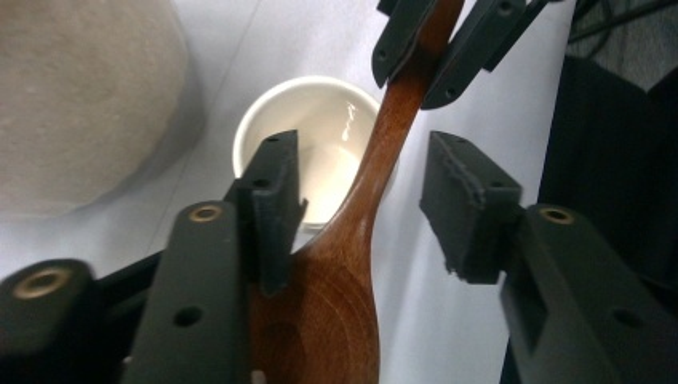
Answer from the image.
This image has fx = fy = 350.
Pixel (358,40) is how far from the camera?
22.2 cm
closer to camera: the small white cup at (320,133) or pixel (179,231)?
pixel (179,231)
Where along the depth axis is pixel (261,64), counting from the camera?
21.7 cm
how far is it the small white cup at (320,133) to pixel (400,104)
8.2 cm
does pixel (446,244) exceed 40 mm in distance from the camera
yep
